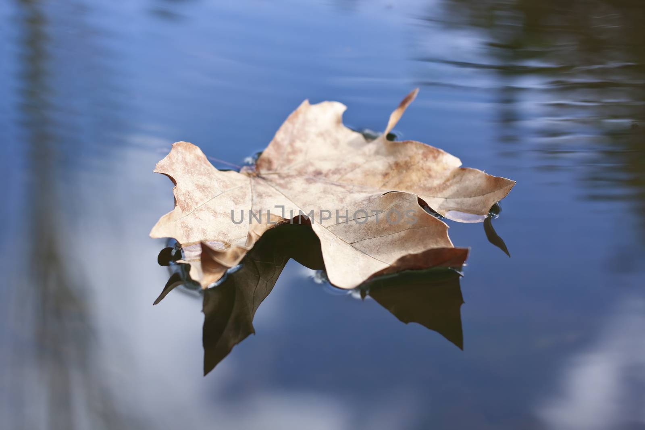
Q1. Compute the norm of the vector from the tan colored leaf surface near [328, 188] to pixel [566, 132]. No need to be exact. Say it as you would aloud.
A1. thirteen centimetres

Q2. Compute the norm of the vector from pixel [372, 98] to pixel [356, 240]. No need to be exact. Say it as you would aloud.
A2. fourteen centimetres

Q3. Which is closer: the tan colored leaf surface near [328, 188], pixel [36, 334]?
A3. pixel [36, 334]

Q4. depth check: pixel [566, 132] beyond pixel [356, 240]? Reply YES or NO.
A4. YES

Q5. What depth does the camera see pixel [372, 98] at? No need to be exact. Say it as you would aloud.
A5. forty-two centimetres

